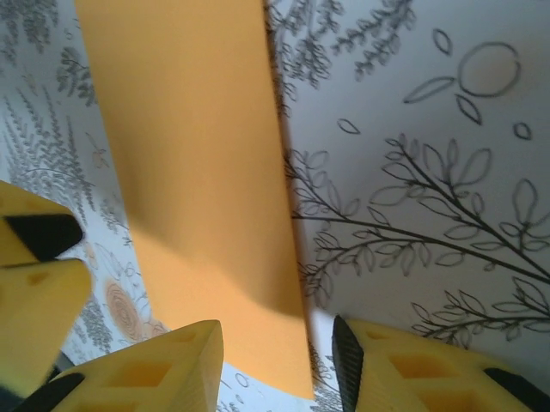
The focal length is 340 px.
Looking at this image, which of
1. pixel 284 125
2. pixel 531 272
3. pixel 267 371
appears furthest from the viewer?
pixel 267 371

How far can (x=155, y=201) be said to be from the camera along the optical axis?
5.35 inches

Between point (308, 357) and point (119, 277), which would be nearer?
point (308, 357)

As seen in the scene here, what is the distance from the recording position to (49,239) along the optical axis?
0.129 m

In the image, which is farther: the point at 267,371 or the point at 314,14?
the point at 267,371

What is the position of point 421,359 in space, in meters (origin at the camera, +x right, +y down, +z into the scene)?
(0.031, 0.033, 0.071)

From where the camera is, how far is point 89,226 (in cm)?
18.8

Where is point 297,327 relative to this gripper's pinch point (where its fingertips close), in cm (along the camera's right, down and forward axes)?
(0.5, 0.2, 1.0)

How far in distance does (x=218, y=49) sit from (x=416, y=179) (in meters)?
0.064

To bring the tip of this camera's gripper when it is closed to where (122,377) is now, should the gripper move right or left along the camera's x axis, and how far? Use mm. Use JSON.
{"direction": "left", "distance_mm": 32}

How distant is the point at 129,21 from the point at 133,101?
27 mm

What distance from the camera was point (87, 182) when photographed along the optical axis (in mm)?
174

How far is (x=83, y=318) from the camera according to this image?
247 millimetres

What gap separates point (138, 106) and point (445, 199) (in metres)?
0.110

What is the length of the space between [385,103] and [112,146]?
123 millimetres

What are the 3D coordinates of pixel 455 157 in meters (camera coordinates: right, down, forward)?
(0.034, -0.009, 0.064)

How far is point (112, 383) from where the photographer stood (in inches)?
2.42

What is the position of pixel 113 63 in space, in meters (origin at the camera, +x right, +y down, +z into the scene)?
(-0.064, -0.055, 0.129)

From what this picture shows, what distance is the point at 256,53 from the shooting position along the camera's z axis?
86 mm

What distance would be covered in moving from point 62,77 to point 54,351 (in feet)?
0.411

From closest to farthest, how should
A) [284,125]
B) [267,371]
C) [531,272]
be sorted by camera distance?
1. [531,272]
2. [284,125]
3. [267,371]

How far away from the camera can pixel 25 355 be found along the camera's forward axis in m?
0.096

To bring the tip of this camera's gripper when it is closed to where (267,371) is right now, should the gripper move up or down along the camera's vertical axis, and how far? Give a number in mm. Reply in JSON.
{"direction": "down", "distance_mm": 24}

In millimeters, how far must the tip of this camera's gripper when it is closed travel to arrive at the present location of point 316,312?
12

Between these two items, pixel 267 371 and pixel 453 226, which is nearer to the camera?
pixel 453 226

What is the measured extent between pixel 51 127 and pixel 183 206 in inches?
4.60

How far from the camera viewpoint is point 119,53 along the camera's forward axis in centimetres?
12.4
